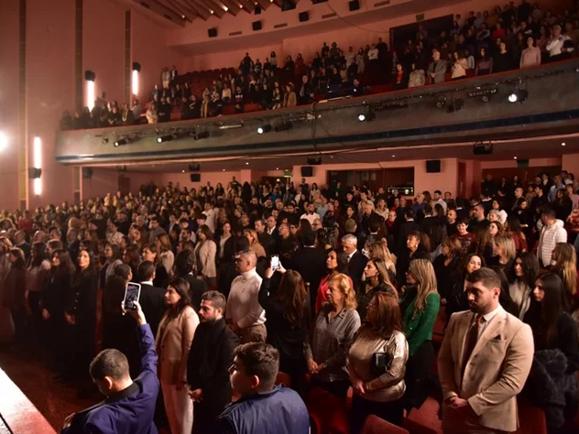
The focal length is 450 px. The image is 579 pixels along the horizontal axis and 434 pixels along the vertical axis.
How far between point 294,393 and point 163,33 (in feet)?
71.5

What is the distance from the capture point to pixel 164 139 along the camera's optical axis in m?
14.6

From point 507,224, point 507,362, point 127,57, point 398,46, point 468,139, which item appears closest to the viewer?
point 507,362

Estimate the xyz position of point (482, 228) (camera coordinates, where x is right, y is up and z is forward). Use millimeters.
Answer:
(2232, -132, 5319)

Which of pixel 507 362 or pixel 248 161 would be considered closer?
pixel 507 362

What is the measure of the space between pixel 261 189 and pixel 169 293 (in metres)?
10.8

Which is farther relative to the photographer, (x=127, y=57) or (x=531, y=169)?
(x=127, y=57)

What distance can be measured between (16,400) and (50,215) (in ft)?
34.4

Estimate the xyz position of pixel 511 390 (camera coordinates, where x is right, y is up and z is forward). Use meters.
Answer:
(1.03, -0.81, 2.14)

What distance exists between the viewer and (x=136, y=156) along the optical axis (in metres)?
15.4

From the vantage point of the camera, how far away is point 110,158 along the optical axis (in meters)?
15.9

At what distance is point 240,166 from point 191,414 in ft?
45.0

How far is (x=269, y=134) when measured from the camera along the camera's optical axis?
12.8 metres

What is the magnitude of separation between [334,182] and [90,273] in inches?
399

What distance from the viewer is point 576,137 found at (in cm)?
981

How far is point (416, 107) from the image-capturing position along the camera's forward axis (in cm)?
1045

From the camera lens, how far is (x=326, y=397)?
2896mm

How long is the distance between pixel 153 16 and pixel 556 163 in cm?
1674

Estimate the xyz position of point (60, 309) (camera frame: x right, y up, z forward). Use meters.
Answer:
(-2.46, -0.99, 4.82)

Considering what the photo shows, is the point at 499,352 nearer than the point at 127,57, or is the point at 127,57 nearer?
the point at 499,352

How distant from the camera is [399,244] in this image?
663 cm

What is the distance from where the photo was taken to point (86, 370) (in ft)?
15.7

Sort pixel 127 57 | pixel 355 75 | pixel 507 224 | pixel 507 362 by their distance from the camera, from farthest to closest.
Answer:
pixel 127 57 > pixel 355 75 > pixel 507 224 > pixel 507 362
